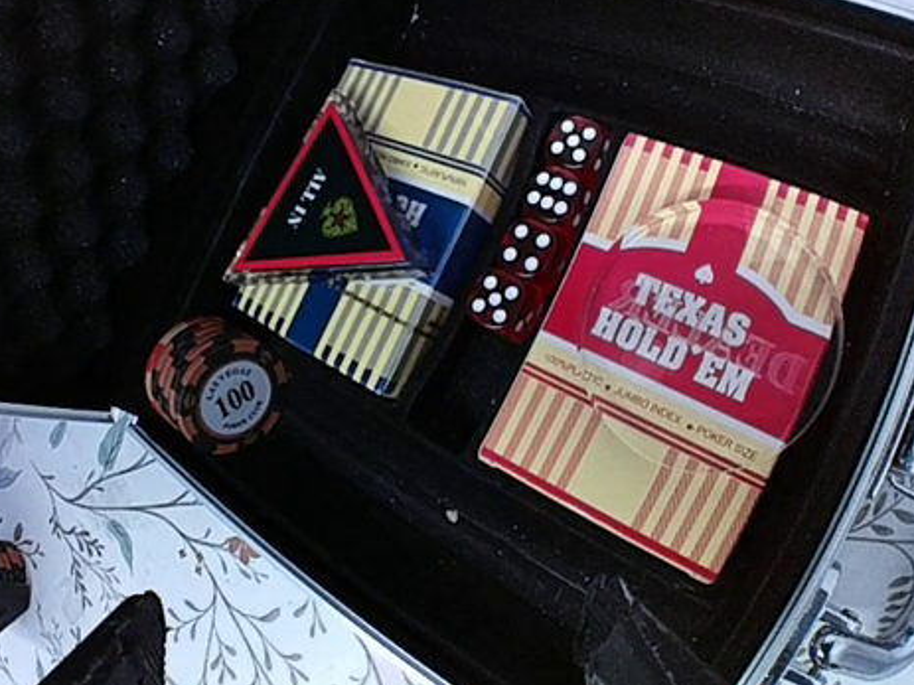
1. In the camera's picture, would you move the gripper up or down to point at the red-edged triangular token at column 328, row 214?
up
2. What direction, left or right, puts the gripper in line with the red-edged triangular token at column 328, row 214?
left
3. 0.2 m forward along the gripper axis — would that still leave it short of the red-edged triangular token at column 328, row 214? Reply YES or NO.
NO
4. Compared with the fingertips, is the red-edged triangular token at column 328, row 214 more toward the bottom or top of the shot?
top
